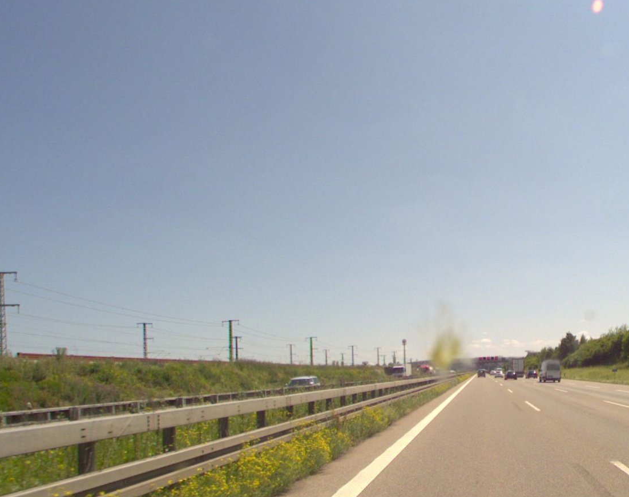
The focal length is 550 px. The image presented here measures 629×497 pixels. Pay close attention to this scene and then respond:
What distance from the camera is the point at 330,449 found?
8.65 metres

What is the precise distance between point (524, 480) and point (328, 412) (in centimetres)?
520

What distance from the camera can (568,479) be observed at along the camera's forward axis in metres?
6.51

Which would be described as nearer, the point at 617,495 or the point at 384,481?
the point at 617,495

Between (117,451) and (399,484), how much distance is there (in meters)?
3.54

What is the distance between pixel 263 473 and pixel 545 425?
986 cm

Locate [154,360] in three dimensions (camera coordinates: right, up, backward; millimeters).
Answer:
(-14686, -10924, -58647)

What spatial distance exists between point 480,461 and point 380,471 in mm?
1750

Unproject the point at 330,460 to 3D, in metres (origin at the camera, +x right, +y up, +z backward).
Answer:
(0.20, -3.19, -8.41)

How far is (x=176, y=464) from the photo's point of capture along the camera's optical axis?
6.02 meters

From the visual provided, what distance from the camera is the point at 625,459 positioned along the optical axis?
7708mm

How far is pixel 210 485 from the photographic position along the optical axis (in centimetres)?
591

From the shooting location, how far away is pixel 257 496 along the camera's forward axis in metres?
6.13

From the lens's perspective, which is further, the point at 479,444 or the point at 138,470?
the point at 479,444

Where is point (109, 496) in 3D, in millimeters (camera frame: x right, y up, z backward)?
(-1622, -1995, -4835)

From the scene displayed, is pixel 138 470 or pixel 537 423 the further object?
pixel 537 423

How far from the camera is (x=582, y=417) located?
1540 centimetres

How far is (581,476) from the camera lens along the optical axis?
6.65 m

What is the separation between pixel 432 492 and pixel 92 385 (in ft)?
130

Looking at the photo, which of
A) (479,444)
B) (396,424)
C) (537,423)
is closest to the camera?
(479,444)

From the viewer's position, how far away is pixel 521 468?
7558mm

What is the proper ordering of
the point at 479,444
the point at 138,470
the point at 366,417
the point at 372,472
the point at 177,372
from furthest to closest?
the point at 177,372
the point at 366,417
the point at 479,444
the point at 372,472
the point at 138,470

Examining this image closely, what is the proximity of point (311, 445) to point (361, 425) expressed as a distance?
3.70 metres
